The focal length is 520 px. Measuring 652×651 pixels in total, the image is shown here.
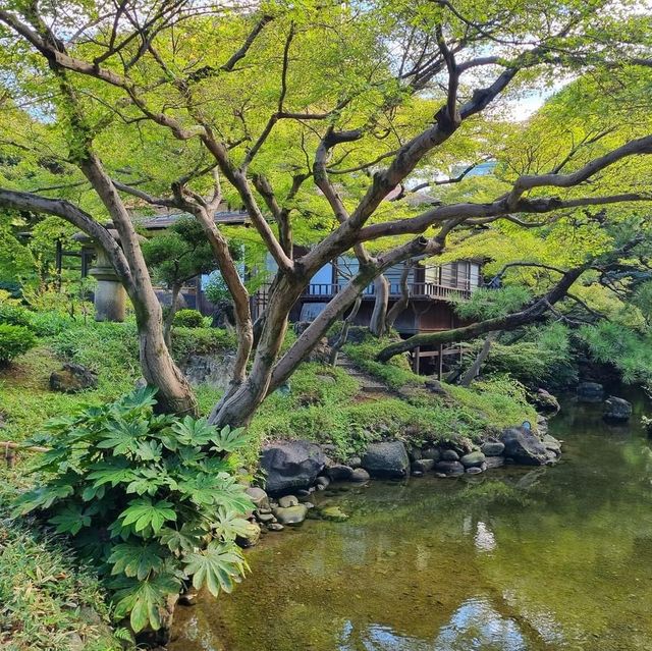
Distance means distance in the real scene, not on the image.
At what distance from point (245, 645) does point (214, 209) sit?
565 centimetres

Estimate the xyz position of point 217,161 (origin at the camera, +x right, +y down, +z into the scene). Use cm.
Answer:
(-135, -203, 650)

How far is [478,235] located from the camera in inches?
596

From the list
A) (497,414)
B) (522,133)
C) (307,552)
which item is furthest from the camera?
(497,414)

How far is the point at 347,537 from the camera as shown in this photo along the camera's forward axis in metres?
7.36

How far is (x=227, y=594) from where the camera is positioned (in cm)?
560

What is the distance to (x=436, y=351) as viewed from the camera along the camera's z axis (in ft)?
59.1

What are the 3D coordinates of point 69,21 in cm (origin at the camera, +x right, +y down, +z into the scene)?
(-253, -300, 518)

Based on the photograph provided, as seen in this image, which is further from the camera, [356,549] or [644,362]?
[644,362]

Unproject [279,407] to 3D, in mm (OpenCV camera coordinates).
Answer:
(-956, 1681, 10805)

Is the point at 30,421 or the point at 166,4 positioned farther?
the point at 30,421

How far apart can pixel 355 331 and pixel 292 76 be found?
11.1 m

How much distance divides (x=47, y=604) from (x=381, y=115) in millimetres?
6576

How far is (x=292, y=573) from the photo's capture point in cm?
620

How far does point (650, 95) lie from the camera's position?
16.5ft

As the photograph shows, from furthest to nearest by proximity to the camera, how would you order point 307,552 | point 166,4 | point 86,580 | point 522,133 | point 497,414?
point 497,414
point 522,133
point 307,552
point 166,4
point 86,580

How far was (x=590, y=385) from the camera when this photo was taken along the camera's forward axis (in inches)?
858

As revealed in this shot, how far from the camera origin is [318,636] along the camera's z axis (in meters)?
4.94

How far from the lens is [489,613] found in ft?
17.9

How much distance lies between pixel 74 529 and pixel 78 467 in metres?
0.62

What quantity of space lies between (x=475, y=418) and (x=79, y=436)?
31.2ft

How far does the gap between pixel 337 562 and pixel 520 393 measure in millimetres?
10963

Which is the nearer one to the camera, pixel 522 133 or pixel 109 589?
pixel 109 589
